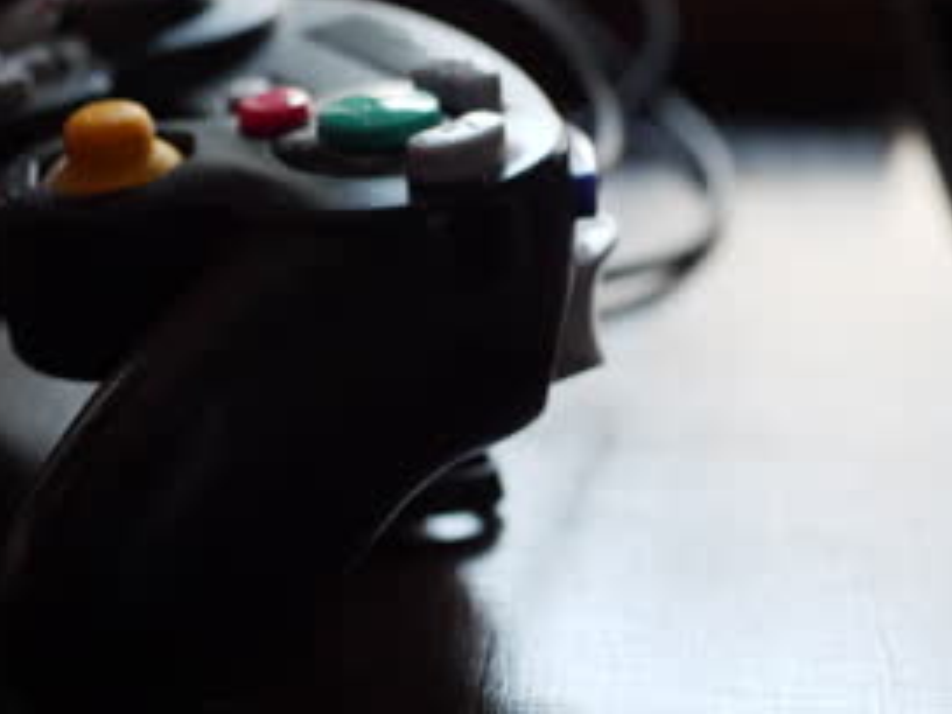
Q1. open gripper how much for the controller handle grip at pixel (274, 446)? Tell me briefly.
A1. Approximately 1.5 in.

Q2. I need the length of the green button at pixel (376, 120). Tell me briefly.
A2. That's around 0.6 in.

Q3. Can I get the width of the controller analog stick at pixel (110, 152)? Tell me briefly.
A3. 0.6 in wide.

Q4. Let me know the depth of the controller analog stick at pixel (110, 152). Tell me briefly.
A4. Around 15.2 in.

